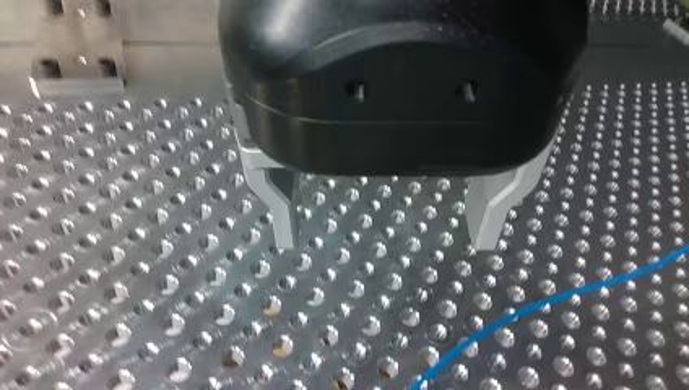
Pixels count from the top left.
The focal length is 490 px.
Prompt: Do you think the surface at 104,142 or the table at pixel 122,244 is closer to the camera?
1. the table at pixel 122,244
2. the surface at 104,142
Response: 1

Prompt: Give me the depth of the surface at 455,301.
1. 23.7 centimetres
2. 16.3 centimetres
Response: 1

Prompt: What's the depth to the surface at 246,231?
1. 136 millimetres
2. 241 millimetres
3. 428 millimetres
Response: 2

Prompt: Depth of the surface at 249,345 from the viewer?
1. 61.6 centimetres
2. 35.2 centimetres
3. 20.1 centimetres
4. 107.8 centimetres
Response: 3

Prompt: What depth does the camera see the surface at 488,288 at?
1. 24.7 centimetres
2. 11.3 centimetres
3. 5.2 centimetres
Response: 1

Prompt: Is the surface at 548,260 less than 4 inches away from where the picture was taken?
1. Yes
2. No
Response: 2

